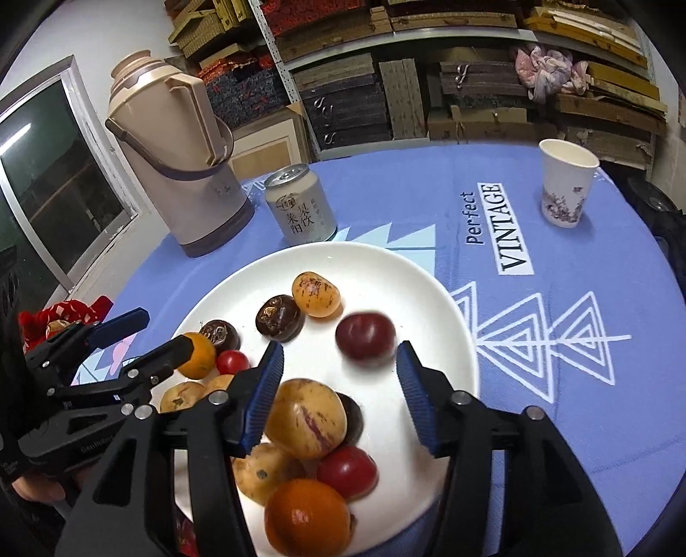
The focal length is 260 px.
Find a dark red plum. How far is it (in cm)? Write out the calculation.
Location: (365, 341)
Opposite edges: (335, 337), (395, 337)
Apparent size = 395 - 335 = 60 px
Physical size ~ 3.8 cm
Depth = focal length * physical size / apparent size = 260 * 3.8 / 60 = 16.5 cm
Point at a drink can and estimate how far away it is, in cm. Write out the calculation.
Location: (300, 210)
Opposite edges: (273, 217), (325, 195)
Apparent size = sqrt((325 - 273)**2 + (217 - 195)**2) = 56 px
Physical size ~ 6.3 cm
Depth = focal length * physical size / apparent size = 260 * 6.3 / 56 = 29.2 cm
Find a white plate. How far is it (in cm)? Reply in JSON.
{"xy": [429, 296], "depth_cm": 17.8}
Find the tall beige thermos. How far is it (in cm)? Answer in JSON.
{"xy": [176, 150], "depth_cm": 29.3}
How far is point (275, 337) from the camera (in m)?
0.207
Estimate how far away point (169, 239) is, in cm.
50.6
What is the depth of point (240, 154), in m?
1.264
